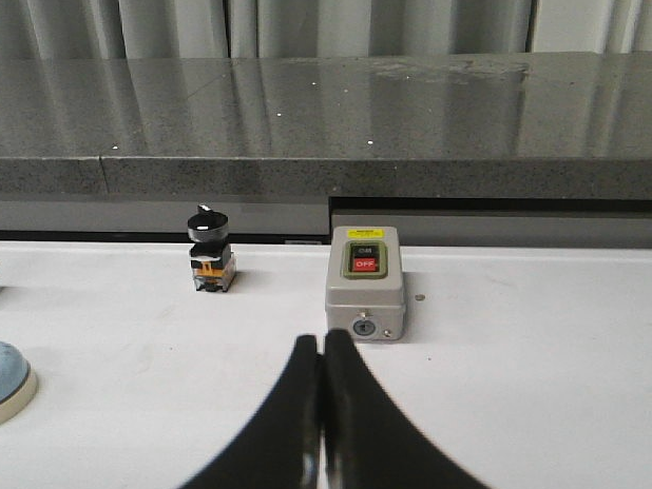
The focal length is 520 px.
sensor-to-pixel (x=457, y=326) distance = 411 mm.
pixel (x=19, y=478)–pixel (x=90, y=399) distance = 63 mm.
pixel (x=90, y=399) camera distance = 353 mm.
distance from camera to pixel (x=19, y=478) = 300 mm.
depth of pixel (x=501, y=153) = 482 mm.
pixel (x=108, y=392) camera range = 359 mm.
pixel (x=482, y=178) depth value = 476 mm.
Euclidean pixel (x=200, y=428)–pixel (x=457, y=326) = 205 mm.
